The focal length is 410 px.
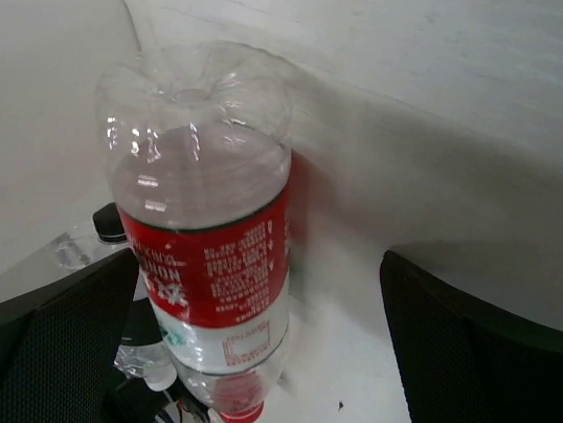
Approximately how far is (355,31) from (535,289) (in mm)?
85

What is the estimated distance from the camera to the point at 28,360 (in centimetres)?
8.4

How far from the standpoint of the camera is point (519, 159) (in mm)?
97

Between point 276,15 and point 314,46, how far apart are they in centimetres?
1.7

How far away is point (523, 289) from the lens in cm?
11.3

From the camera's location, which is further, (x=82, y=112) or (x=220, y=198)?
(x=82, y=112)

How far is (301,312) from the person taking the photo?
21.6 centimetres

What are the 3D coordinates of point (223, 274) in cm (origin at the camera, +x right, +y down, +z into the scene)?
(-1.9, 2.1, 13.7)

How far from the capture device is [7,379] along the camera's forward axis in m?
0.077

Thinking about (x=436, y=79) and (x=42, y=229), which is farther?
(x=42, y=229)

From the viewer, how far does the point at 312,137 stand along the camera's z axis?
14.3cm

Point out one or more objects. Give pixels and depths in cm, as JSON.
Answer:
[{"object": "bottle", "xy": [207, 255], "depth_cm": 13.0}]

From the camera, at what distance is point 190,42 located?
165 mm

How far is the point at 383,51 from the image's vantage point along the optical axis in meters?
0.108

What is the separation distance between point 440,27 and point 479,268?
68 mm

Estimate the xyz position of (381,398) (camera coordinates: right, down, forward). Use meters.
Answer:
(0.049, 0.092, 0.201)

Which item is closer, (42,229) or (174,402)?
(42,229)

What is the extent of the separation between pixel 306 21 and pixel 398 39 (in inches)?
1.21
